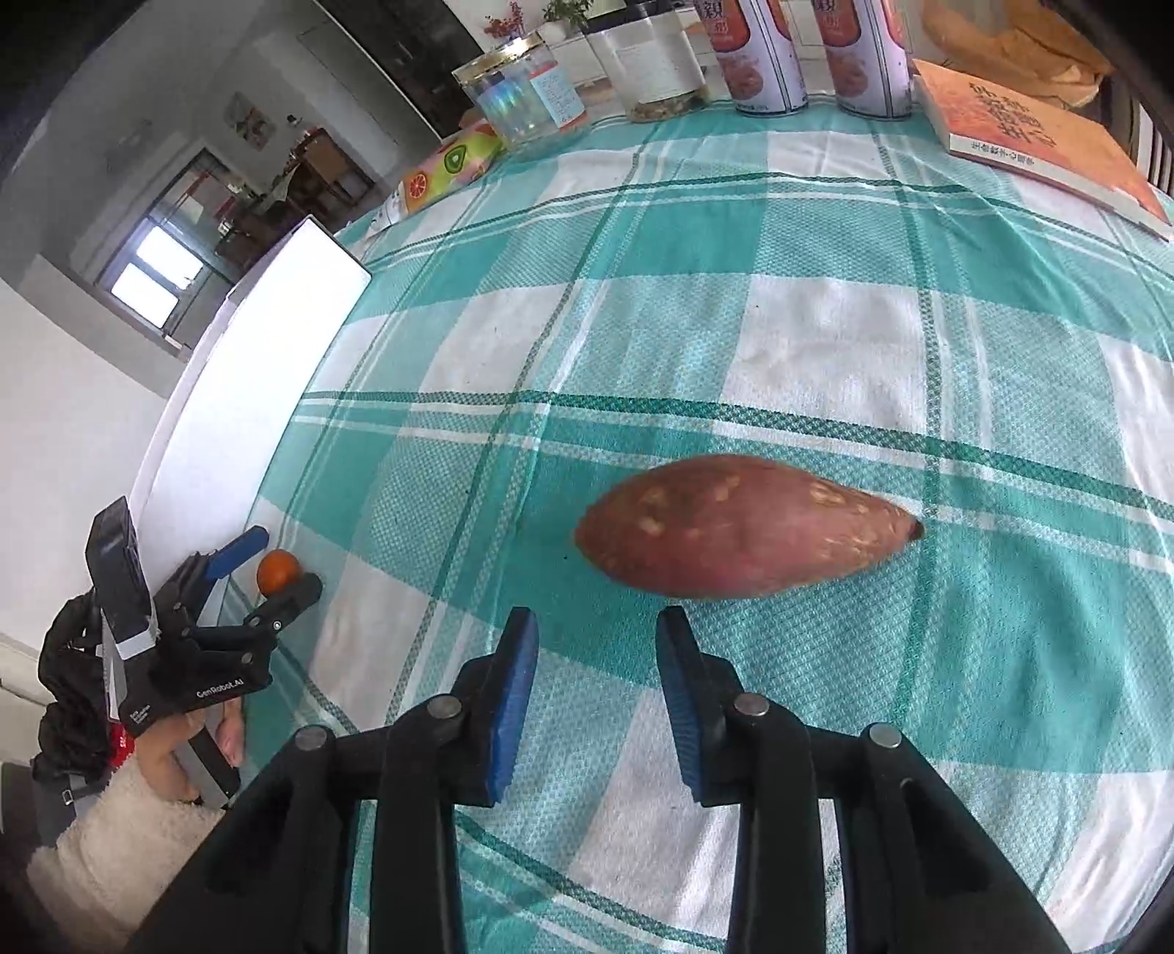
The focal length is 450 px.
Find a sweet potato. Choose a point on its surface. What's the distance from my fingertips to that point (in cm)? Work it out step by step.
Where the fingertips would meet: pixel (597, 629), depth ≈ 12.9 cm
Sweet potato: pixel (742, 525), depth ≈ 10.0 cm
Ahead = object depth - fingertip depth = 10.0 - 12.9 = -2.9 cm
Right of the fingertips ≈ 3.3 cm
Down from the fingertips ≈ -3.2 cm
Straight-line distance = sqrt(ahead^2 + right^2 + down^2) = sqrt((-2.9)^2 + 3.3^2 + (-3.2)^2) = 5.4 cm
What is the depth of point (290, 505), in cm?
27.0
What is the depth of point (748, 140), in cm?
22.1
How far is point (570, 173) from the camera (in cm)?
28.6
